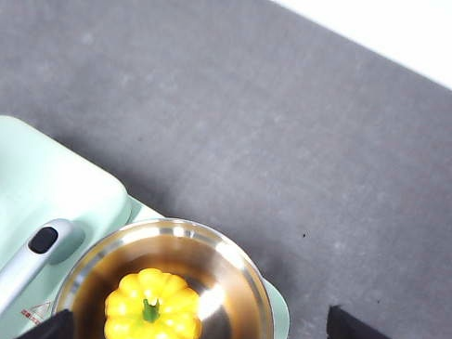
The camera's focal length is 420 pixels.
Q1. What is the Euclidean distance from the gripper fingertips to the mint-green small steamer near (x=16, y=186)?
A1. 12.1 in

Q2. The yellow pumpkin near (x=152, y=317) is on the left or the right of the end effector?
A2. left

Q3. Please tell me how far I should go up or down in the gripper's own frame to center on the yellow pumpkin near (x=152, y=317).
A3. down: 4.5 in

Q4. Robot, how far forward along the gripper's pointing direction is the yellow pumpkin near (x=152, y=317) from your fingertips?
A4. 6.7 in

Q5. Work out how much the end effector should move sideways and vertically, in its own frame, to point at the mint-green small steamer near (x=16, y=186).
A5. left: 6.4 in, down: 1.3 in

